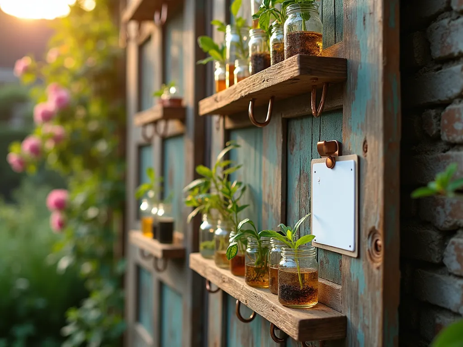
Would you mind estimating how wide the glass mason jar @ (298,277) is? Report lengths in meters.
~0.08 metres
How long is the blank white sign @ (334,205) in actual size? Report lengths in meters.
~0.19 metres
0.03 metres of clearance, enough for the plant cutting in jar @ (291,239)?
no
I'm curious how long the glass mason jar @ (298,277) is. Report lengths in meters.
~0.12 metres
